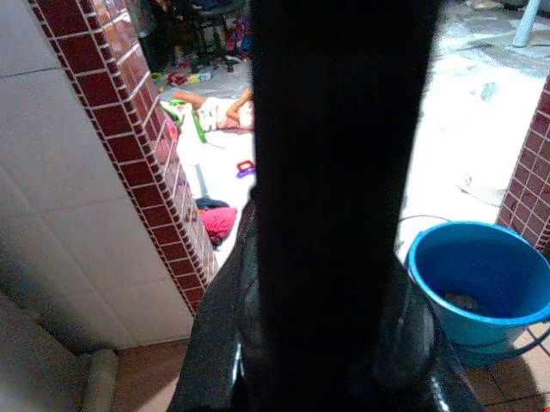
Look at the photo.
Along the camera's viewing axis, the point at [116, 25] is 54.4 cm out.
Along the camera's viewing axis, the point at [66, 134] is 56.7 cm out.
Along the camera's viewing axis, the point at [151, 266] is 76.2 cm out.
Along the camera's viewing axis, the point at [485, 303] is 86.7 cm out.
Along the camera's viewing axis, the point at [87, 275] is 76.6 cm out.
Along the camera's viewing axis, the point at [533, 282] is 74.7 cm out.
